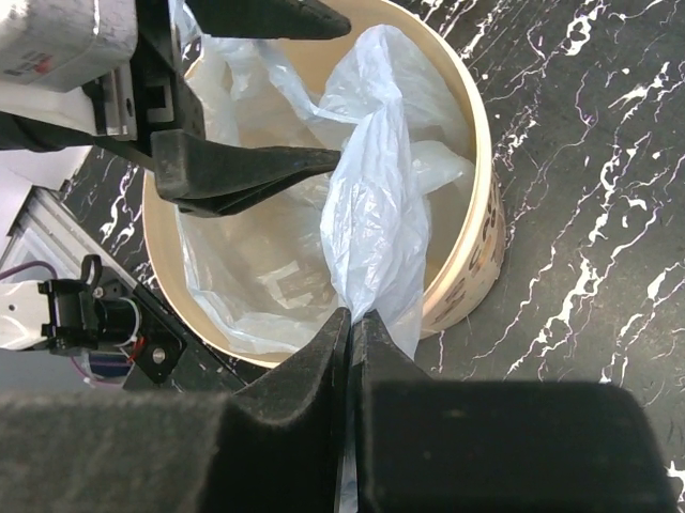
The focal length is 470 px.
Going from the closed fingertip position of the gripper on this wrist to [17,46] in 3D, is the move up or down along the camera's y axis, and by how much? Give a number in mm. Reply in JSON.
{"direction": "up", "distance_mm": 75}

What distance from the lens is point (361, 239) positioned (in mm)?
152

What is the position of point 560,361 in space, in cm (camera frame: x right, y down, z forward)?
(20.5, 9.9, 41.9)

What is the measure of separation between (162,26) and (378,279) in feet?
0.445

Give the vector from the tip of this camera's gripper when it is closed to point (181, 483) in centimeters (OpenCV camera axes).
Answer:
(-1.5, -0.3, -11.6)

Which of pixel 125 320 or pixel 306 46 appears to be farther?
pixel 125 320

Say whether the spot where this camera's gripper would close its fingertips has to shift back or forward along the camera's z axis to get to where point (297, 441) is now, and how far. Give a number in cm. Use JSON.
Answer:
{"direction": "back", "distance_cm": 8.9}

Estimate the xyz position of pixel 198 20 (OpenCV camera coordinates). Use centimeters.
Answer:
(-6.9, -11.4, 23.0)

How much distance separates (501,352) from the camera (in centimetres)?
44.3

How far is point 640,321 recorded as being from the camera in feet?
1.295

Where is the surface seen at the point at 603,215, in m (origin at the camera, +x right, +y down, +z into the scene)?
(0.247, -0.039, 0.421)

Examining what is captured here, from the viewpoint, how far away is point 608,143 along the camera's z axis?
428 millimetres

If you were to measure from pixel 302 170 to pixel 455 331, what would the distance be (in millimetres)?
299

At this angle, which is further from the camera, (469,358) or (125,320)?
(125,320)

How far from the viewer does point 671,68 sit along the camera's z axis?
0.412 m

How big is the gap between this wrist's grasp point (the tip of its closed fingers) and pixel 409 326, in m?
0.024

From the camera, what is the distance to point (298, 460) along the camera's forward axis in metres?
0.060

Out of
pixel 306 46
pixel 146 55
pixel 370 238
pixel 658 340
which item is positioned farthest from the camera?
pixel 658 340

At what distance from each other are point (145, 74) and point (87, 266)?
19.47 inches

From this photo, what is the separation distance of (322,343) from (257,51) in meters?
0.206

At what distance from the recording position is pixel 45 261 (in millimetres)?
767

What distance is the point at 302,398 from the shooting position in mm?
76

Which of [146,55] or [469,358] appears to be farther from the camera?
[469,358]

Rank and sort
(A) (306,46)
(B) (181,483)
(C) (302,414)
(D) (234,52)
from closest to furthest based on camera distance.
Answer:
(B) (181,483) → (C) (302,414) → (D) (234,52) → (A) (306,46)

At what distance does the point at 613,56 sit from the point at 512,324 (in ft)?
0.929

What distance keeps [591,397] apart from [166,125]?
0.657 feet

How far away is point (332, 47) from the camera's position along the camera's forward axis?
0.310 metres
